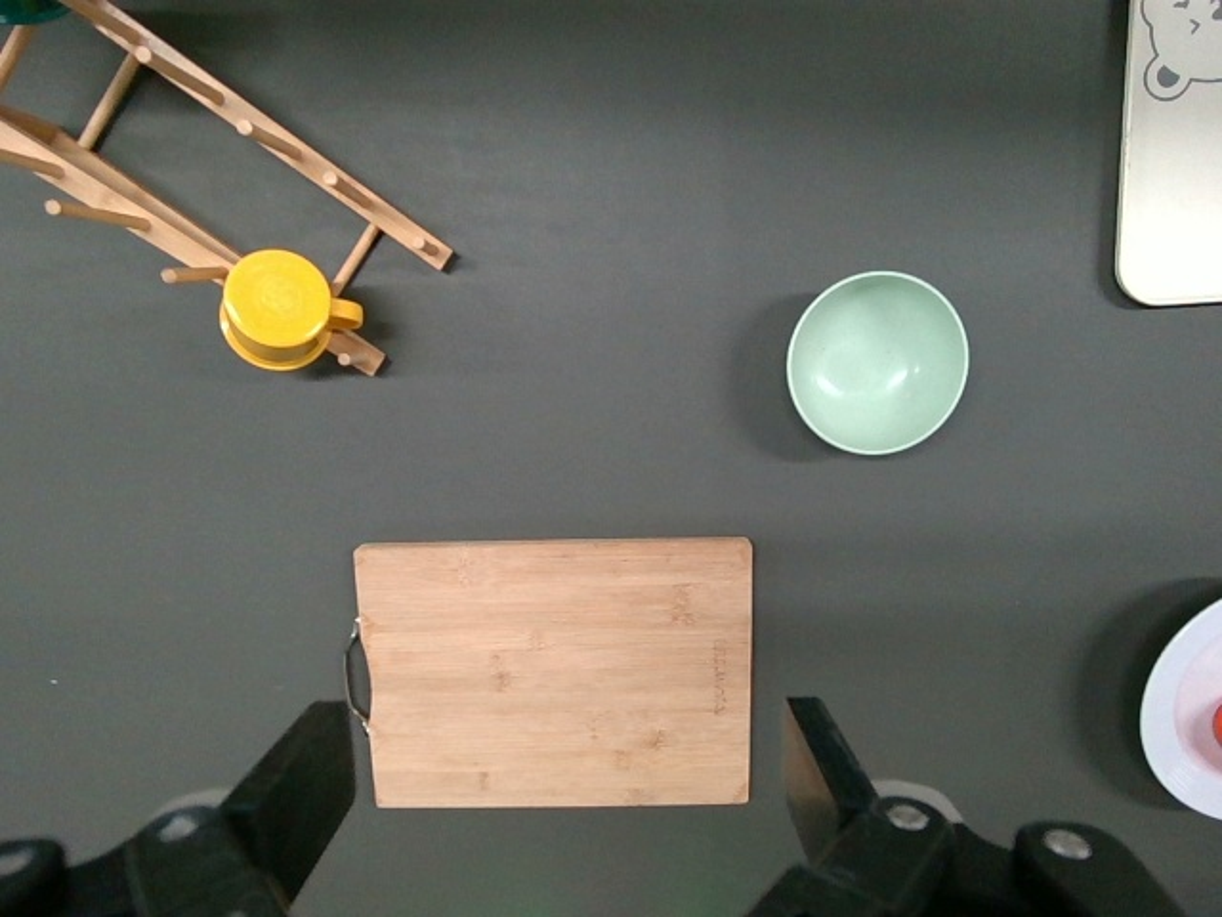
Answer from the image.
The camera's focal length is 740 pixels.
Which of the two, the pale green bowl located at (875,363) or the wooden cutting board located at (548,673), is physically smaller?
the pale green bowl

To bring the wooden cutting board located at (548,673) over to the yellow cup located at (281,314), does the robot need to move it down or up in the image?
up

In the image, to move the pale green bowl located at (875,363) to the wooden cutting board located at (548,673), is the direction down or up?
down

Which way across the photo must the pale green bowl located at (875,363) be dragged so that it reaches the yellow cup located at (281,314)? Answer right or left.
left

quick one: does the wooden cutting board located at (548,673) move right or left to get to the pale green bowl located at (875,363)?
right

